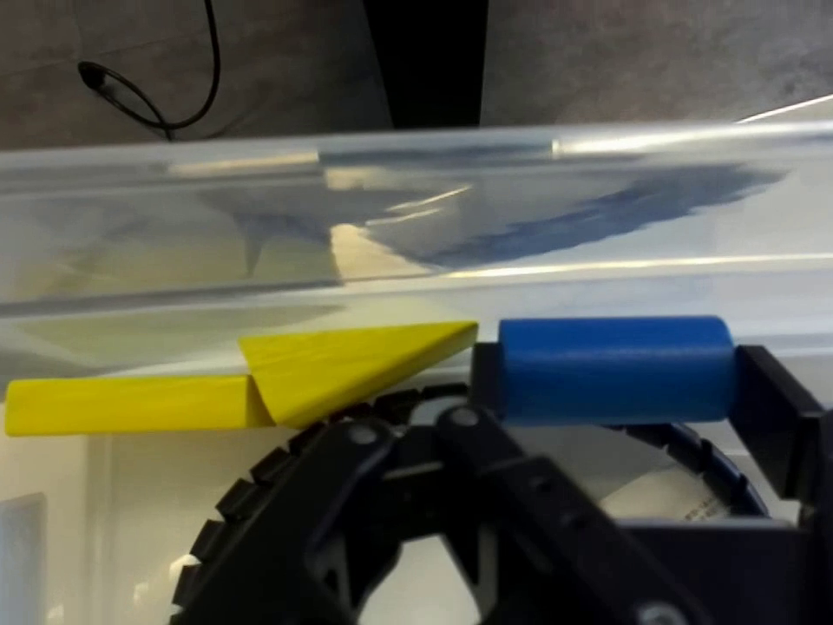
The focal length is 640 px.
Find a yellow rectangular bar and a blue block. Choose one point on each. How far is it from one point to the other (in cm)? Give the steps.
Yellow rectangular bar: at (203, 402), depth ≈ 16.7 cm
Blue block: at (627, 370), depth ≈ 15.4 cm
Difference across the image ≈ 10.9 cm
Depth difference = 16.7 − 15.4 = 1.3 cm
Total distance = √(difference across the image² + depth difference²) = √(10.9² + 1.3²) = 11.0 cm
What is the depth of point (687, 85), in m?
1.077
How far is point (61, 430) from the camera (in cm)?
16.4
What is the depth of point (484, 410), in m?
0.126
